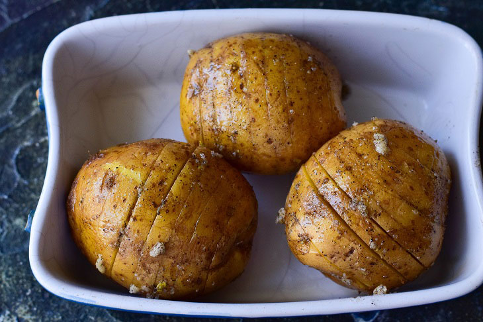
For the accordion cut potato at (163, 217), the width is 7.4 centimeters.
